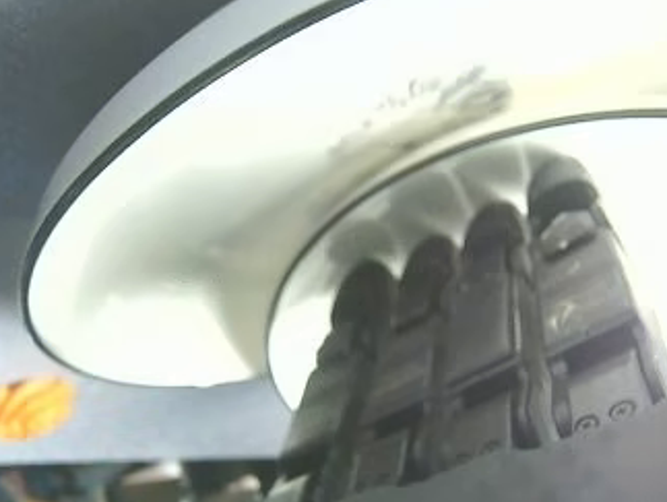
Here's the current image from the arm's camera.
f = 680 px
**Question:** Range to the spot at x=91, y=21?
**Answer:** 12.6 cm

**Question:** Who is nearer to the camera, the spot at x=7, y=56 or the spot at x=27, y=174?
**Answer:** the spot at x=7, y=56

**Question:** What's farther from the viewpoint: the spot at x=98, y=5 or the spot at x=56, y=124?
**Answer:** the spot at x=56, y=124

**Question:** Compute the depth of the spot at x=69, y=38 in camera coordinates.
**Answer:** 12.7 cm

**Question:** What's the camera's distance to the spot at x=122, y=40?
**Answer:** 13.2 cm

